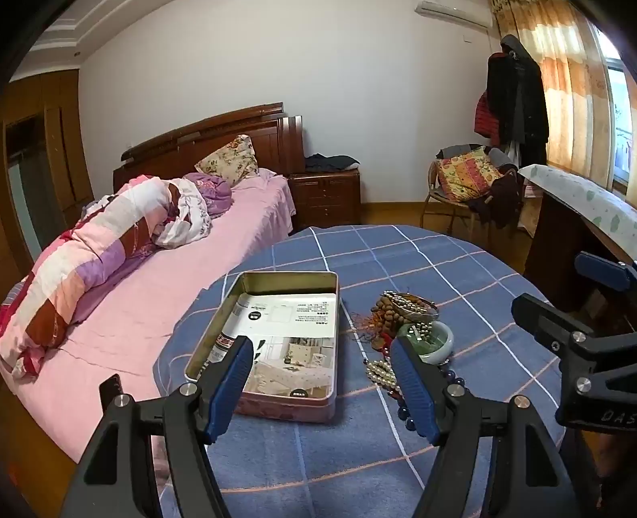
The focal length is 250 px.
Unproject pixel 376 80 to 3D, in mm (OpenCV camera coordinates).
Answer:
(490, -1543, 1673)

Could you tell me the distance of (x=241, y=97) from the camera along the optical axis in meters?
1.732

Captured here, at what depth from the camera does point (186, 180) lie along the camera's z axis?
3.852ft

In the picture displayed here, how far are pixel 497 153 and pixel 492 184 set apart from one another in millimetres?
341

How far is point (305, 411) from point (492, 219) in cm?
145.0

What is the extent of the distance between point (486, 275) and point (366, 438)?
0.343 metres

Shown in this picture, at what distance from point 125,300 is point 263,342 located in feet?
2.192

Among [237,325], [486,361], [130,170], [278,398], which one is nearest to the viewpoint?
[278,398]

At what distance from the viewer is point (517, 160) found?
1.322 meters

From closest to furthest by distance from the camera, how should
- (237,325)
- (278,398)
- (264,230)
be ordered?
1. (278,398)
2. (237,325)
3. (264,230)

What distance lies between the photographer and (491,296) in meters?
0.322

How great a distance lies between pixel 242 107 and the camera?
178.4 centimetres

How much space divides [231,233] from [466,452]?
105.2 cm

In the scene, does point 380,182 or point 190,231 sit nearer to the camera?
point 190,231

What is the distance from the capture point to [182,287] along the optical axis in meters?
0.673

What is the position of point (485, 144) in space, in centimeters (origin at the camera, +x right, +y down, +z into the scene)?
(165.1, -118.0, 186.6)

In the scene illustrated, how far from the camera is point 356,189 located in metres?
1.783

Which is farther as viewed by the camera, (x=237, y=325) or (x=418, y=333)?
(x=237, y=325)

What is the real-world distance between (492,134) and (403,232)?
1810 mm

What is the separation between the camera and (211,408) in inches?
2.49

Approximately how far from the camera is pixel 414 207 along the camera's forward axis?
2250mm

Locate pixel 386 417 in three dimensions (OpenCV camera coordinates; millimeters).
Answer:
(66, 153, 199)

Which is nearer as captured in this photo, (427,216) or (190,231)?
(190,231)
